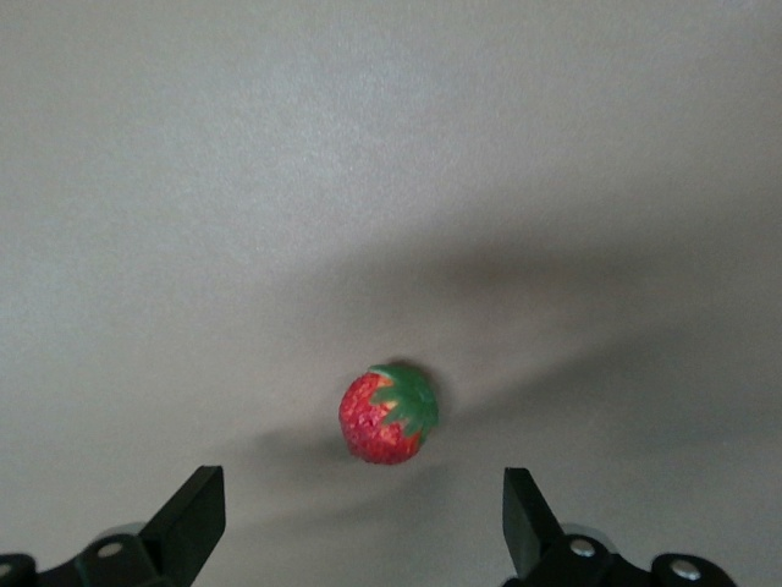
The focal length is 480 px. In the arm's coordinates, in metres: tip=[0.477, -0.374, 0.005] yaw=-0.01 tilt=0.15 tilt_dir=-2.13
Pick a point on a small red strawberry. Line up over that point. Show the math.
Small red strawberry: at (389, 404)
Going straight down, the gripper lands at: (369, 460)
Gap right in the picture ~ 0.010 m
Gap up in the picture ~ 0.032 m
Picture right, in the arm's axes = (cos(yaw), sin(yaw)) = (cos(-0.01), sin(-0.01)) = (1.000, -0.010)
Picture up, in the arm's axes = (-sin(yaw), cos(yaw)) = (0.010, 1.000)
Move = gap right * picture right + gap up * picture up = 0.010 * (1.000, -0.010) + 0.032 * (0.010, 1.000) = (0.010, 0.032) m
New position = tip + move = (0.477, -0.374) + (0.010, 0.032) = (0.487, -0.342) m
Length of the move = sqrt(0.010**2 + 0.032**2) = 0.034 m
Lined up before the move (within 0.02 m)? 0.034 >= 0.02, so no
